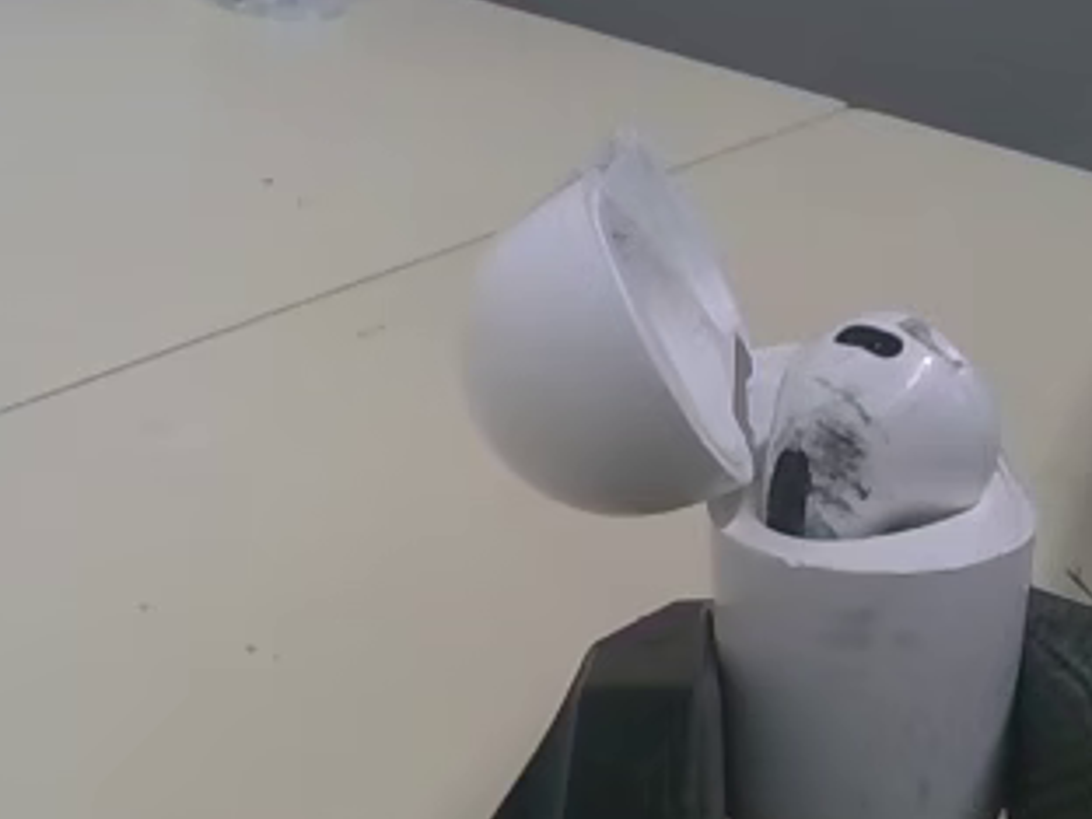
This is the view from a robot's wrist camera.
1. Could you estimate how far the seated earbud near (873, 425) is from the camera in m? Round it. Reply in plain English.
The z-distance from the camera to the seated earbud near (873, 425) is 0.08 meters.
